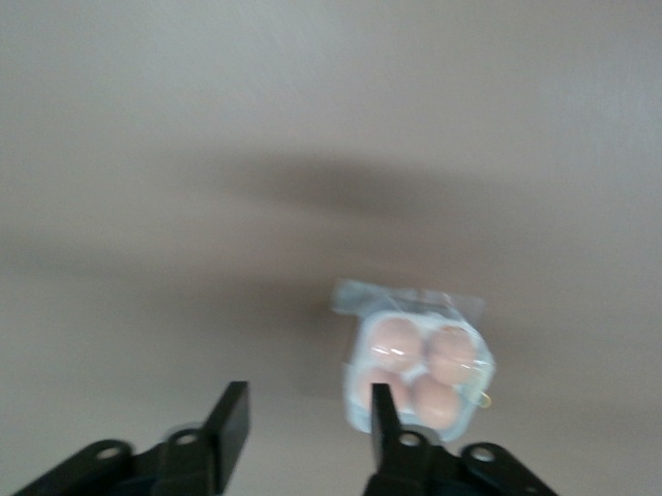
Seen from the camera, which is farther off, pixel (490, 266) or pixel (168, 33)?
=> pixel (490, 266)
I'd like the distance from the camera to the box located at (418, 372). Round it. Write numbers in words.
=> thirteen inches
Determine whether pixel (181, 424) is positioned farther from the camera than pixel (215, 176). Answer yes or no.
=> yes
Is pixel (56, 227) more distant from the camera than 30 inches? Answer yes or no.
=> no
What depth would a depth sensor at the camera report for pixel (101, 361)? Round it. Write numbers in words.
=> thirteen inches
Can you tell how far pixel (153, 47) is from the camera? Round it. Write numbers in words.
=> ten inches
